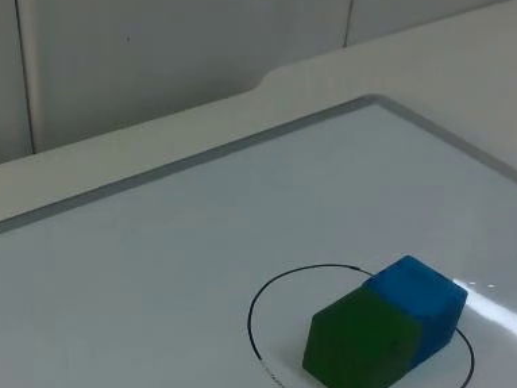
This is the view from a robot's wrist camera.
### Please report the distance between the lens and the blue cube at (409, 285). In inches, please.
21.1 in

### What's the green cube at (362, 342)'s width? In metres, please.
0.068 m

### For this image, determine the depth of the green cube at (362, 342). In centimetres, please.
49.8 cm

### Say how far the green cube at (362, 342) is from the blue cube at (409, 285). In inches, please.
2.5 in

